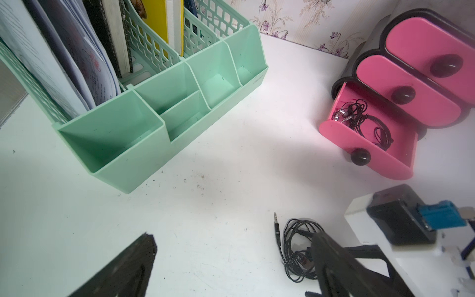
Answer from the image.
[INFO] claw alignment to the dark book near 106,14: left: 17.4 cm and up: 13.6 cm
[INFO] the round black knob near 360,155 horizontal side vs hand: right
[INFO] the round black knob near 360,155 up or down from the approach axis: down
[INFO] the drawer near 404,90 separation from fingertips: 37.8 cm
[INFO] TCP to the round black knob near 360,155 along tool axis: 20.3 cm
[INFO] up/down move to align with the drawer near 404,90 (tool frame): up: 4.0 cm
